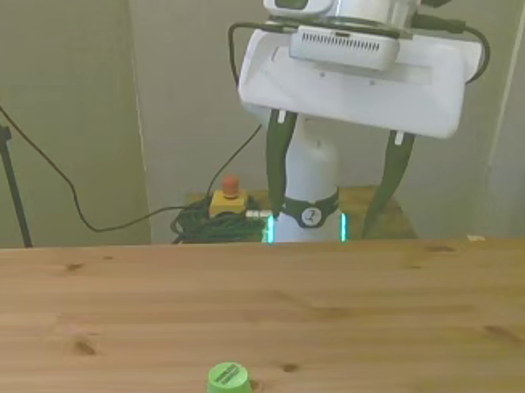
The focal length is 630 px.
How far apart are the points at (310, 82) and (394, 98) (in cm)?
7.4
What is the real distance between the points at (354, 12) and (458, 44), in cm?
8.8
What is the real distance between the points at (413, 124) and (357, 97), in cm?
5.3
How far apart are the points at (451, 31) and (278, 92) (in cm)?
15.0
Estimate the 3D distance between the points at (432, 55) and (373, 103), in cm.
5.8
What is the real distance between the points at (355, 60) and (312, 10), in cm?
5.5
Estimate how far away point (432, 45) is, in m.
0.512
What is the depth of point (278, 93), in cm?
56.7
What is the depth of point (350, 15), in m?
0.507
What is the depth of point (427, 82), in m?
0.518
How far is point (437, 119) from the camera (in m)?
0.520
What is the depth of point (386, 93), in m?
0.532
